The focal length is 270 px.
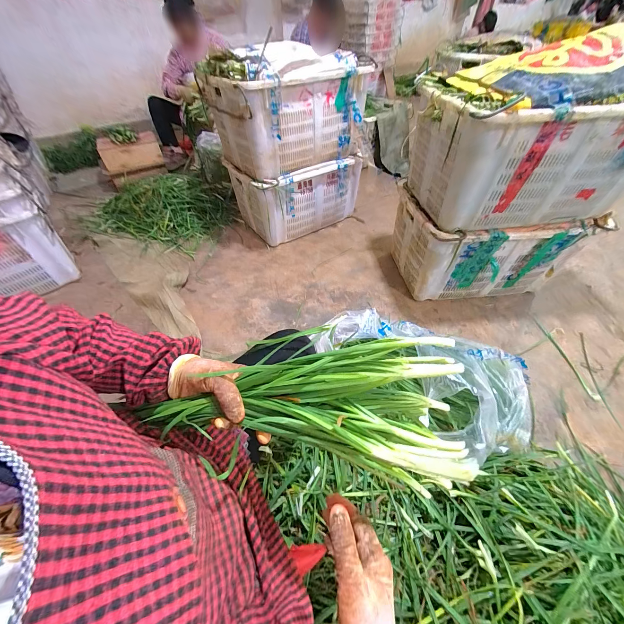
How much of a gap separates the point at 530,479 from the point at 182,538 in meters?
0.737

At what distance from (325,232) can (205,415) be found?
4.650ft

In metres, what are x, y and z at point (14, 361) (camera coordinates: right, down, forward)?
(-0.224, 0.038, 0.202)

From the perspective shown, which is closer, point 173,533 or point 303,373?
point 173,533

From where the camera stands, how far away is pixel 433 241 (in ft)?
3.159

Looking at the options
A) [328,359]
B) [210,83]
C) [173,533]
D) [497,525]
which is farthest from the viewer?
[210,83]

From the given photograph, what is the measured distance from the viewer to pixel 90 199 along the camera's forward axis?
1976 millimetres

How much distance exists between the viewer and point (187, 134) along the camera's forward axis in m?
2.173

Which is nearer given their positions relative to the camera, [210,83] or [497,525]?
[497,525]

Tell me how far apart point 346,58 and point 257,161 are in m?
0.529

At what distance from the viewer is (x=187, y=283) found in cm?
130.0

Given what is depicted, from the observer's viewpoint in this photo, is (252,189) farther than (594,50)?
Yes

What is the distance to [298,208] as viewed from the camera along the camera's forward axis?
1395 millimetres

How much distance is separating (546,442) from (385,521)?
2.029 ft

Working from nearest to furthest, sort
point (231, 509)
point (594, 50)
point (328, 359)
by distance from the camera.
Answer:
point (328, 359) < point (231, 509) < point (594, 50)

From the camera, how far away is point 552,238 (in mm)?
955

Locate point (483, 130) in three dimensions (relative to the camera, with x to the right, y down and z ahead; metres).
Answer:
(0.441, -0.465, 0.685)

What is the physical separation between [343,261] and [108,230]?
4.672 ft

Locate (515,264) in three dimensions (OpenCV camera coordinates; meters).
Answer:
(0.803, -0.186, 1.056)

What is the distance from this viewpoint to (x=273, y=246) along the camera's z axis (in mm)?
1523

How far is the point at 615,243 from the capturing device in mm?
1566

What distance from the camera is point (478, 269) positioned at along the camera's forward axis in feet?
3.442

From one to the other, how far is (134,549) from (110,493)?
0.042 m
